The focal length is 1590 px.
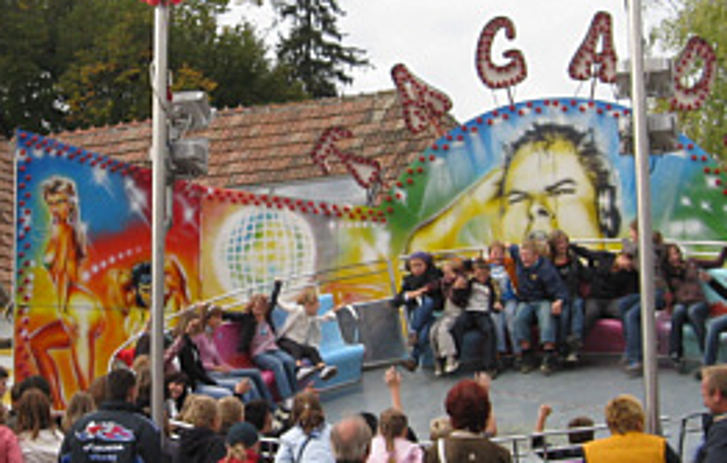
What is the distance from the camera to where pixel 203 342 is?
17.2 m

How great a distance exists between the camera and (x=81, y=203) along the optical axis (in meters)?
18.1

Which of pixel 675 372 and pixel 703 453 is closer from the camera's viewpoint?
pixel 703 453

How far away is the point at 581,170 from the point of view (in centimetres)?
1943

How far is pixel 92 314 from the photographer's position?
59.2 feet

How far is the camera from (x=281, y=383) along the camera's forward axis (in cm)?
1693

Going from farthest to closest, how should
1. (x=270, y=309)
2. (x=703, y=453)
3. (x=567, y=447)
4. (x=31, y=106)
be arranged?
(x=31, y=106) → (x=270, y=309) → (x=567, y=447) → (x=703, y=453)

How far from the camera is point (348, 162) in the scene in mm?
20797

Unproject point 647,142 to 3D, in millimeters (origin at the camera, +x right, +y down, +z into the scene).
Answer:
(1898, -591, 10850)

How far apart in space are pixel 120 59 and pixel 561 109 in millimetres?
26233

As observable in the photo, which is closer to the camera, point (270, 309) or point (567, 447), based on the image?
point (567, 447)

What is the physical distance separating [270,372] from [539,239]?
11.5 feet

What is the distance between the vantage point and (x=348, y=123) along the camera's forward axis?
30549 mm

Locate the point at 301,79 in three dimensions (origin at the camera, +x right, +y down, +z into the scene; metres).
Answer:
(-2.25, -5.48, 57.50)

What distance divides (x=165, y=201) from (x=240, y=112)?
21.9m

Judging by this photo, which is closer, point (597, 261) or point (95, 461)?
point (95, 461)

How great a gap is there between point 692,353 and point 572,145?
3.04 metres

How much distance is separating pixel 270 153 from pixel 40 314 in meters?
13.1

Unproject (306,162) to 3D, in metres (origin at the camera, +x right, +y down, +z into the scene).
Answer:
(-1.05, -1.28, 29.48)

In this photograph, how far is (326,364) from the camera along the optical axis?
18.4 m

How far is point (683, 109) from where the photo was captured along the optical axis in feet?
59.3

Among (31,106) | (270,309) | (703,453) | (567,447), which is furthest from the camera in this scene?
(31,106)

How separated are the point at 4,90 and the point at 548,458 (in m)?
37.1
